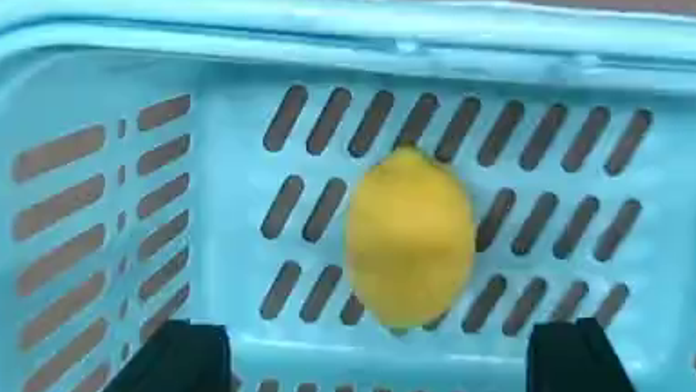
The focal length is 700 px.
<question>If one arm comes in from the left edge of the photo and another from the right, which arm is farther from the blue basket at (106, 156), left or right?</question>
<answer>right</answer>
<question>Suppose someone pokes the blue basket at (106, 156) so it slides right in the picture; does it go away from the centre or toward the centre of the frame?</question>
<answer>toward the centre</answer>
